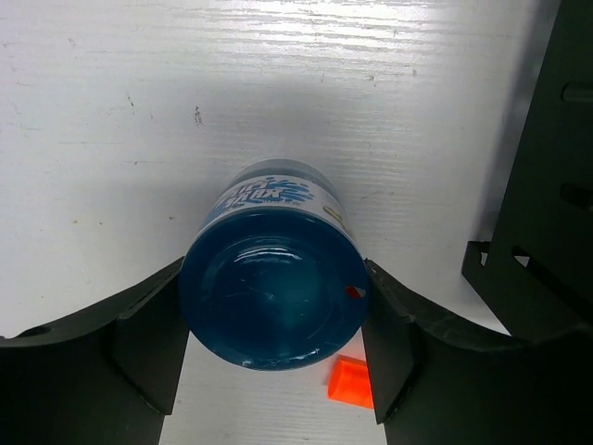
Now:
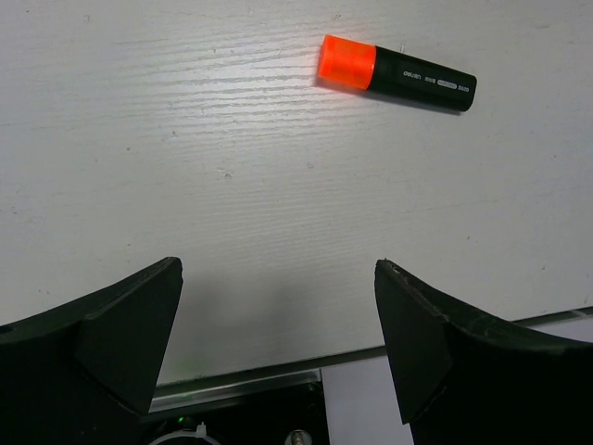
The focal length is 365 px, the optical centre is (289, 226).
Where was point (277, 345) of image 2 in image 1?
out of view
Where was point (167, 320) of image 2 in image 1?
on the gripper
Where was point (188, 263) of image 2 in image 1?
out of view
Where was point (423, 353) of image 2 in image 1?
on the gripper
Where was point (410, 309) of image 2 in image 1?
on the gripper
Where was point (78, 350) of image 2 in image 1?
on the gripper
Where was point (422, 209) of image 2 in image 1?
out of view
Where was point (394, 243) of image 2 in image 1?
out of view
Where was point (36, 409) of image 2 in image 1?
on the gripper
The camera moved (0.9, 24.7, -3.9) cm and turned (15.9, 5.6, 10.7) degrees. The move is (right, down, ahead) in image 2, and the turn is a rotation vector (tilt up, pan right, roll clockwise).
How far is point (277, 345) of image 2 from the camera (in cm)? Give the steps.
In image 1: out of view, so can't triangulate
Estimated depth ≈ 25.1 cm
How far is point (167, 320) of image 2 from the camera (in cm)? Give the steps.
In image 1: it moves with the camera, so can't triangulate
Estimated depth ≈ 13.3 cm
